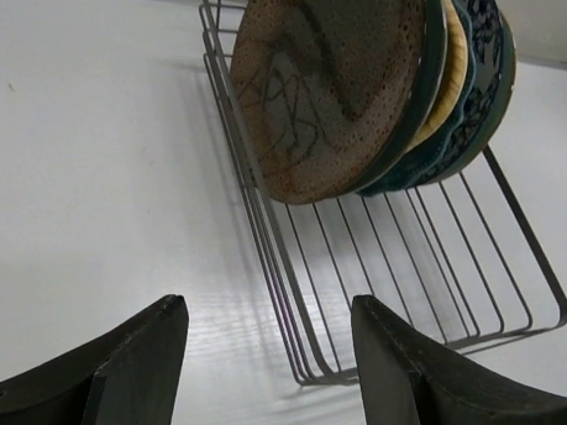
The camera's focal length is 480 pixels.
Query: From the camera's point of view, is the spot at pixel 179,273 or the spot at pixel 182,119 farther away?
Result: The spot at pixel 182,119.
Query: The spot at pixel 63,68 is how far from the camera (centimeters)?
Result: 49.3 cm.
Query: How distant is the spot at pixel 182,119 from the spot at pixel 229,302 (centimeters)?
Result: 20.4 cm.
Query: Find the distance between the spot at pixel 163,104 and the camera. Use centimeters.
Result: 51.3 cm.
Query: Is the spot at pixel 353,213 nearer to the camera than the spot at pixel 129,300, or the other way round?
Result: The spot at pixel 129,300.
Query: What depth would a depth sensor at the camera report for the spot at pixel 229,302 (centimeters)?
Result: 42.5 cm.
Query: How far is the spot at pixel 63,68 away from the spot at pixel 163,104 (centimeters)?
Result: 10.2 cm.
